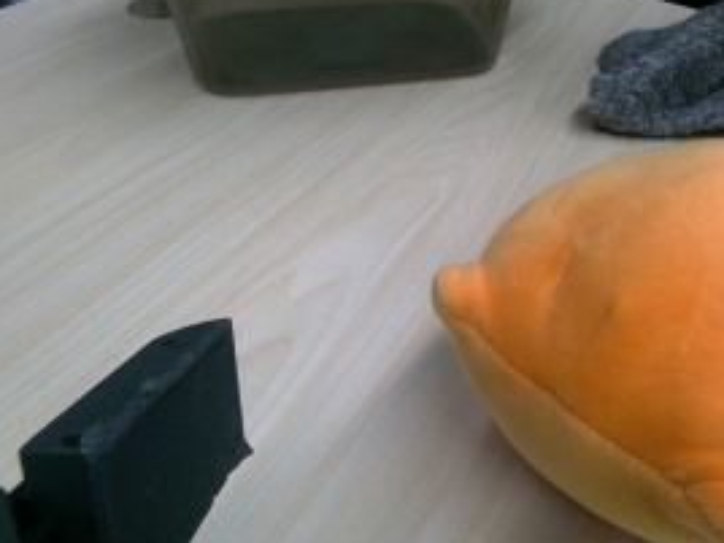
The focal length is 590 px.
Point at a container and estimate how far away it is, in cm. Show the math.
Pixel: (276, 36)
Edges: (182, 39), (501, 39)
Size in pixels = 501 - 182 = 319 px
Real size ≈ 19.1 cm
Distance = focal length × real size / size in pixels = 590 × 19.1 / 319 = 35.3 cm
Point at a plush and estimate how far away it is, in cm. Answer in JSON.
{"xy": [706, 236], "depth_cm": 14.2}
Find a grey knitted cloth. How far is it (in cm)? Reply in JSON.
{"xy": [709, 74], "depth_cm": 33.8}
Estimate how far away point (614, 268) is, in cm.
14.4
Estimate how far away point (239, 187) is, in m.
0.298
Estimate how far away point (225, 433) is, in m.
0.091
